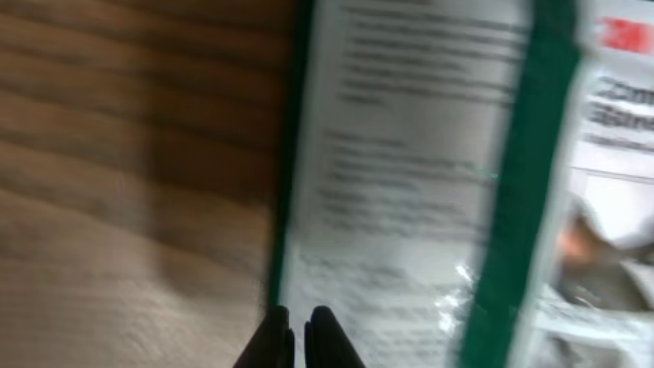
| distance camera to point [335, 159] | 0.114 m |
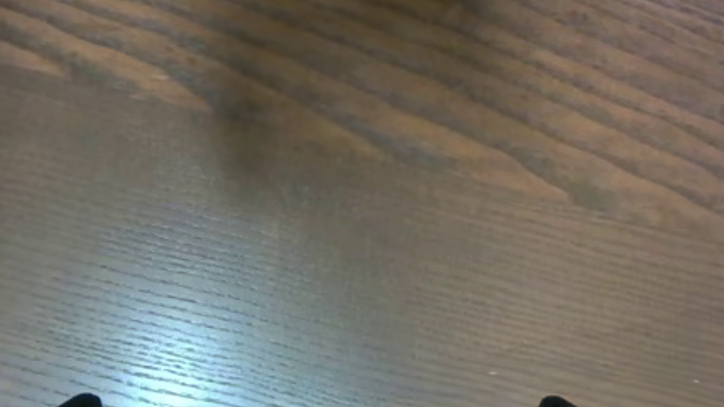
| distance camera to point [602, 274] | 0.253 m |
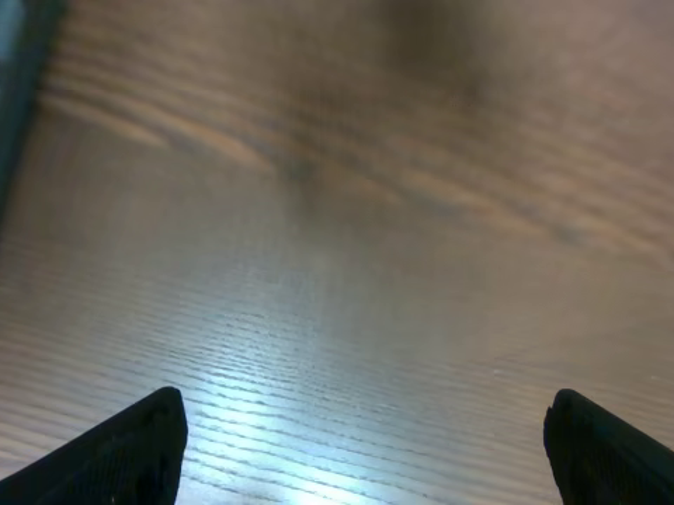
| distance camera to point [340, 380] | 0.258 m |
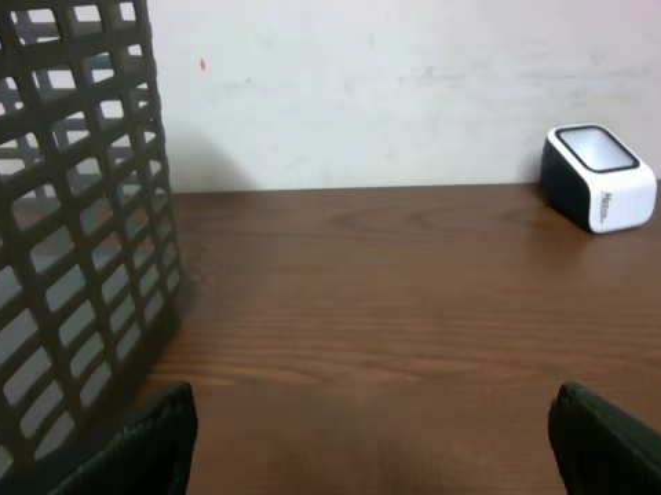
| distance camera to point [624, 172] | 0.448 m |
